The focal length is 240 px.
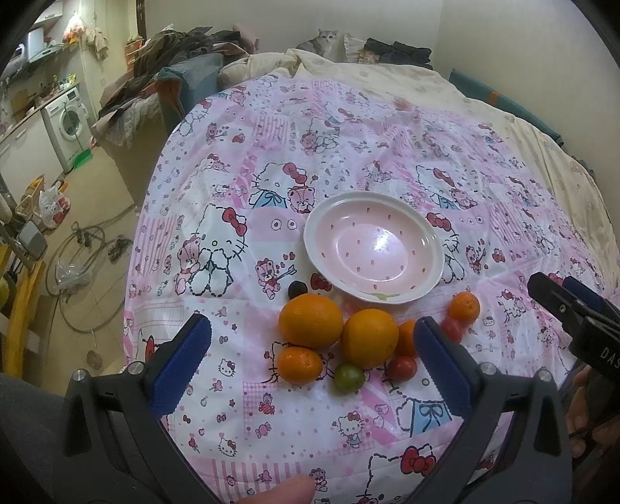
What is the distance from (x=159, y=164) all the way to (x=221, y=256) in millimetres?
246

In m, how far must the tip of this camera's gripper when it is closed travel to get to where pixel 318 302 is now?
0.094

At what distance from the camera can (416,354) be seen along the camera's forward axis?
0.221 metres

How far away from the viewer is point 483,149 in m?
0.577

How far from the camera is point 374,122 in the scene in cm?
54.6

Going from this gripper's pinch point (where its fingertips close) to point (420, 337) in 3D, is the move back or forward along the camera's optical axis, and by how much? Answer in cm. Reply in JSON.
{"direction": "back", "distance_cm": 3.3}

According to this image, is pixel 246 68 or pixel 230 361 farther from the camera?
pixel 246 68

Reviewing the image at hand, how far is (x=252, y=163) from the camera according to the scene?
0.421 metres

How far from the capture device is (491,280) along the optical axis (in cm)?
31.1

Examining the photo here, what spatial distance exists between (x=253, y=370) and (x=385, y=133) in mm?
588

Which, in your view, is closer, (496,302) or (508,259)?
(496,302)

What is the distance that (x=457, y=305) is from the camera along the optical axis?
10.07 inches

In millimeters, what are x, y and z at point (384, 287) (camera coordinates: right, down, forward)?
(93, 49, 292)

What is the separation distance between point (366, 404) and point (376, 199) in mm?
302

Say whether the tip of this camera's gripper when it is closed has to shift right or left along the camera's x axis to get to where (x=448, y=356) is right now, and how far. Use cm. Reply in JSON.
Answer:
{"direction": "right", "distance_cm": 5.1}

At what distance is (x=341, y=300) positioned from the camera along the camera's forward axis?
0.278m

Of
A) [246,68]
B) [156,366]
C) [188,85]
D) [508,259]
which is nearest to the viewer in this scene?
[156,366]

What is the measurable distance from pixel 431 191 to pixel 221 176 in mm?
392

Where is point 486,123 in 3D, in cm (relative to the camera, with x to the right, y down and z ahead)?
(75.4, -54.0, 71.8)

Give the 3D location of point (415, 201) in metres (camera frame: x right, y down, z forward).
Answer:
(0.187, -0.085, 0.396)

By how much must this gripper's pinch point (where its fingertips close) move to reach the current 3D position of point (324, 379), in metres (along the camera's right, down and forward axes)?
(0.014, 0.097, 0.085)

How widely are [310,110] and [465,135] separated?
20.88 inches

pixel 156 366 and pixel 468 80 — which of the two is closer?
pixel 156 366

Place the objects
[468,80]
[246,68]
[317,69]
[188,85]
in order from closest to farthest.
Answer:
[188,85]
[246,68]
[317,69]
[468,80]

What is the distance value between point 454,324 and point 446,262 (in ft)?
0.341

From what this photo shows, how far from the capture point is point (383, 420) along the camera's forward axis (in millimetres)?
182

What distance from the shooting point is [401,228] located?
1.182ft
